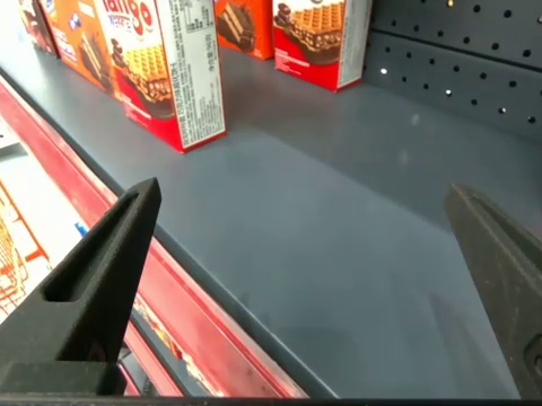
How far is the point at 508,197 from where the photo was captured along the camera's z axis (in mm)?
233

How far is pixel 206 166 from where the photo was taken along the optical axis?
264mm

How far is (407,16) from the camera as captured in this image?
31.1cm

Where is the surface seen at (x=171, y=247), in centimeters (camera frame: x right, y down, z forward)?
(-5.8, 2.6, 21.6)

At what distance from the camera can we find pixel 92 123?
0.316 meters

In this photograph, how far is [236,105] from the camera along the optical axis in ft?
1.103

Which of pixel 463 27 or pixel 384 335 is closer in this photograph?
pixel 384 335

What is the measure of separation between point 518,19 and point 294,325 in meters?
0.267

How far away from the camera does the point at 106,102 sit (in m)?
0.348

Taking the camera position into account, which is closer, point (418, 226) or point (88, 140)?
point (418, 226)

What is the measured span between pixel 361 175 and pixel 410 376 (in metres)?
0.135

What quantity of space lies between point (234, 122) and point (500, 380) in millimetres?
249

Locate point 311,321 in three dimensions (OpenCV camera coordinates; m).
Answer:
(0.019, 0.056, 0.173)

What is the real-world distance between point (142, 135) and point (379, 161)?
186mm

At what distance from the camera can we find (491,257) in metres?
0.094

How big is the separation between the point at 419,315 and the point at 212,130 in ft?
0.641

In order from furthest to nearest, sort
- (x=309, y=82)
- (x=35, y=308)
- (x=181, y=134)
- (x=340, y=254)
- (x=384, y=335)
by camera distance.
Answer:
(x=309, y=82) > (x=181, y=134) > (x=340, y=254) > (x=384, y=335) > (x=35, y=308)

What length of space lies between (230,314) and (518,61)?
0.278 m

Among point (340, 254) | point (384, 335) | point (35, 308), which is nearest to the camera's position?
point (35, 308)

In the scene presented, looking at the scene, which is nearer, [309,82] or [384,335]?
[384,335]

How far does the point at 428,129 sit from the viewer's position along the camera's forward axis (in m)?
0.295

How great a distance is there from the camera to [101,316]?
0.080m

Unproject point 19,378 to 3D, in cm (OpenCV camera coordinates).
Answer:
(-4.0, 2.8, 5.9)
